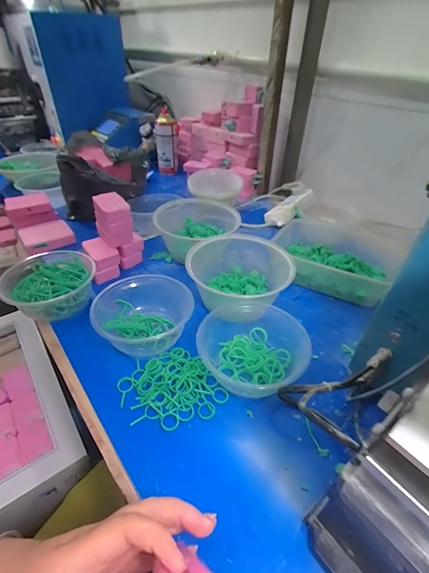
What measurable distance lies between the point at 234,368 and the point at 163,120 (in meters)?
0.813

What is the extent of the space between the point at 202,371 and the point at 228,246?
0.795 feet

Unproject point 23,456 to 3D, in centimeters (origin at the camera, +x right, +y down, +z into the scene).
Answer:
(-30.4, 27.0, 47.9)

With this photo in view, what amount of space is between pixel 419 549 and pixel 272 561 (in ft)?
0.432

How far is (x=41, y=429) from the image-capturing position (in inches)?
20.17

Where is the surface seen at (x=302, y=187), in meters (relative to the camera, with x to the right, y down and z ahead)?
(0.223, -0.251, 0.760)

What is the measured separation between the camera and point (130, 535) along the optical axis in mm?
183

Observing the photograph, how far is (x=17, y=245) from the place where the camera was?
831 mm

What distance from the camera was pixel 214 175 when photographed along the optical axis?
2.552 ft

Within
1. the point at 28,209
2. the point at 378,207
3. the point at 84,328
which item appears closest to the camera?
the point at 84,328

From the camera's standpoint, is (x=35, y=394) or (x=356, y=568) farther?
(x=35, y=394)

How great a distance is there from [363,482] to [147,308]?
1.143 feet

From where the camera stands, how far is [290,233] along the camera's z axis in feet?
2.059

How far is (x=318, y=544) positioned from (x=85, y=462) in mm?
357

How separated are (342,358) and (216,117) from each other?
33.11 inches

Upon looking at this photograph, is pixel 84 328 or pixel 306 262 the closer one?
pixel 84 328

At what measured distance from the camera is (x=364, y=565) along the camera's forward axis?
0.232 metres

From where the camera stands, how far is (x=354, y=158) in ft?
2.528

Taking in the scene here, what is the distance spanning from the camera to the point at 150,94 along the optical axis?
1182 mm

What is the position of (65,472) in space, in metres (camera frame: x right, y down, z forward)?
(-0.221, 0.276, 0.445)

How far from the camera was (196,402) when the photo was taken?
0.359 meters

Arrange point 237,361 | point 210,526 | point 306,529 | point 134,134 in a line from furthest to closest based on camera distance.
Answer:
point 134,134 > point 237,361 > point 306,529 > point 210,526

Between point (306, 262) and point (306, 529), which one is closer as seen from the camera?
point (306, 529)
